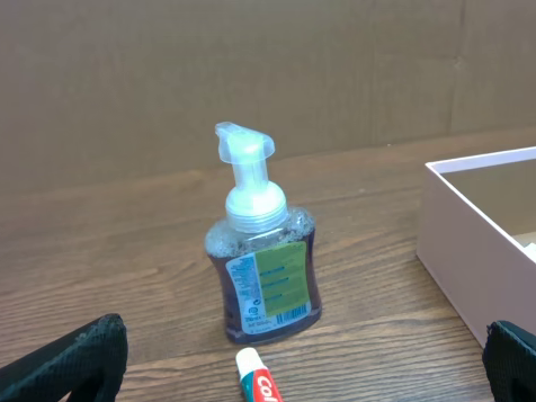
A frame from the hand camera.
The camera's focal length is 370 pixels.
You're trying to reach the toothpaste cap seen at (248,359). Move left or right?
Should be left.
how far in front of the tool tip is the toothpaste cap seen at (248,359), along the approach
0.12 meters ahead.
